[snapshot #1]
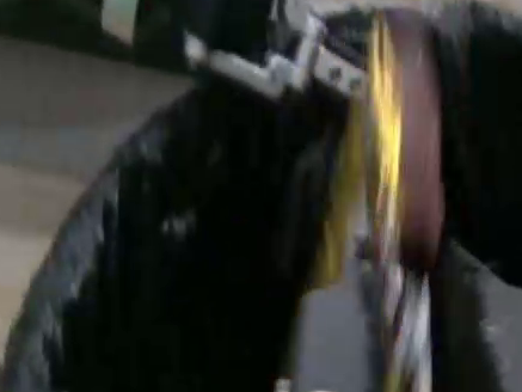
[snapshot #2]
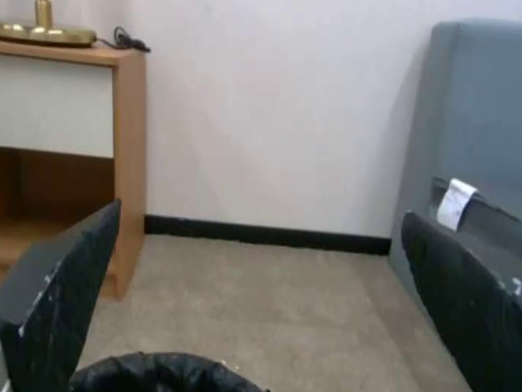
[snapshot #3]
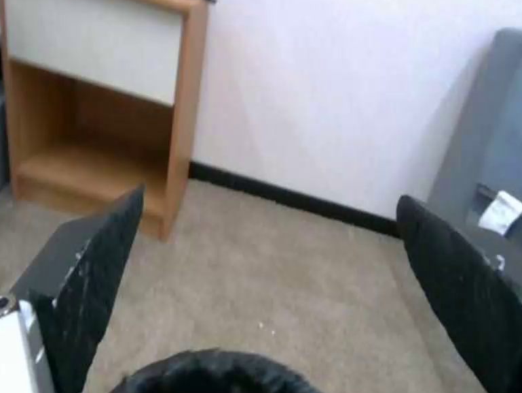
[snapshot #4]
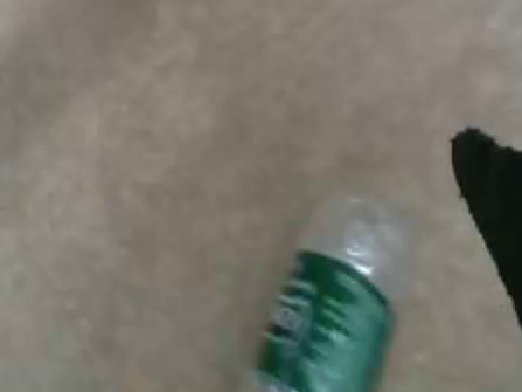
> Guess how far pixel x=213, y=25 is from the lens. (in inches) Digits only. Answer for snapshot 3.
39.1
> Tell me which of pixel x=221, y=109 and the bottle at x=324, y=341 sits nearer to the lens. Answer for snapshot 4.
bottle at x=324, y=341
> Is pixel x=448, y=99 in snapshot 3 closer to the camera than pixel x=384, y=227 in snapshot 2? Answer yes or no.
Yes
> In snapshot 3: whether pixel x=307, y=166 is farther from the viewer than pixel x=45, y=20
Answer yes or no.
Yes
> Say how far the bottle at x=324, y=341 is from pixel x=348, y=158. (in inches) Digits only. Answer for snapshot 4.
5.5
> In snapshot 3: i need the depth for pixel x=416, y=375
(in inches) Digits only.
29.6
